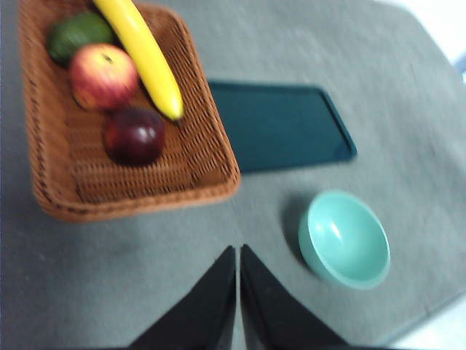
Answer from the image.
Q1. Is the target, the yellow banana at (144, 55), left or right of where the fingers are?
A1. left

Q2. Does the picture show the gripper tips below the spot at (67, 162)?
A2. yes

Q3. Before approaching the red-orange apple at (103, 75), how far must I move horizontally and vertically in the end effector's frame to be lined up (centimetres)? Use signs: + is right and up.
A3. [-14.1, 4.7]

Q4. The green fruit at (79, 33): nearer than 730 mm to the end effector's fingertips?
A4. yes

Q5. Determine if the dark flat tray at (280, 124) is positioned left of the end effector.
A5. no

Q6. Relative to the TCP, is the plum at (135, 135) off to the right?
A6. no

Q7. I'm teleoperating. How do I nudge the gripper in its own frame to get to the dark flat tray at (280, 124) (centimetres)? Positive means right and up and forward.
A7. [6.6, -3.7, 41.9]

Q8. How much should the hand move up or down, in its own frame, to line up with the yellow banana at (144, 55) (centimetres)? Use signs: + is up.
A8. 6.6

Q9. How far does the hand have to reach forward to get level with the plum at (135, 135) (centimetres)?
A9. 22.4

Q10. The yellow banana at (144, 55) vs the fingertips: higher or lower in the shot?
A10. higher

